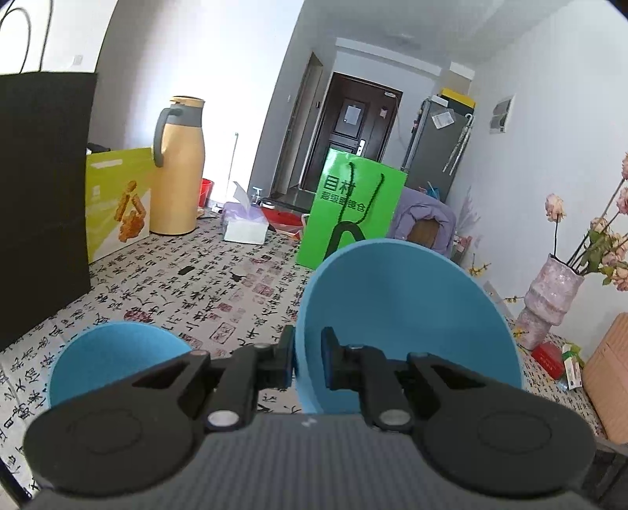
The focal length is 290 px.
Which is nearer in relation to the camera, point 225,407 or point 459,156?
point 225,407

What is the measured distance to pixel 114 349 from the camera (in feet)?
0.774

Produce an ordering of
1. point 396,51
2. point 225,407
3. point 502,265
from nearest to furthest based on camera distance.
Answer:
point 225,407, point 502,265, point 396,51

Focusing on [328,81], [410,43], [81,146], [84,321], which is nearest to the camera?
[81,146]

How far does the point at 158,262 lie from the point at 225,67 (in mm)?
2873

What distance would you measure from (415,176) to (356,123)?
2167mm

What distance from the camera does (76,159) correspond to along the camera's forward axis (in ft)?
0.918

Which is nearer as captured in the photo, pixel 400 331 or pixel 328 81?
pixel 400 331

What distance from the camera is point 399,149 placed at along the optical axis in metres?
4.579

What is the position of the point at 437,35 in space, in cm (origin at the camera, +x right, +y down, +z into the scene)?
(153.3, -271.5, 249.9)

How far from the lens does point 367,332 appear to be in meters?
0.203

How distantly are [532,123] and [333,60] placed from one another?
389.9cm

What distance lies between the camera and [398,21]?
100.91 inches

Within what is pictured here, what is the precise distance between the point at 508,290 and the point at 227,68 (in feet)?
10.264

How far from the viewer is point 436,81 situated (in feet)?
12.709

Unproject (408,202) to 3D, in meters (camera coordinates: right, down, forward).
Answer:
(0.450, -0.271, 1.286)

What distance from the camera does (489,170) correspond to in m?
2.004

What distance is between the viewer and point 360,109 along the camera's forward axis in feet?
14.769

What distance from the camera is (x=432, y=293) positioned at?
7.78 inches

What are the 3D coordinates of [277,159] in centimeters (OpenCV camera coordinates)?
(-41.9, -128.5, 354.0)

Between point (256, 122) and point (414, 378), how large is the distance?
302.0 centimetres

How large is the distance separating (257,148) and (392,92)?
295.5cm

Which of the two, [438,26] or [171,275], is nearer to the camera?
[171,275]
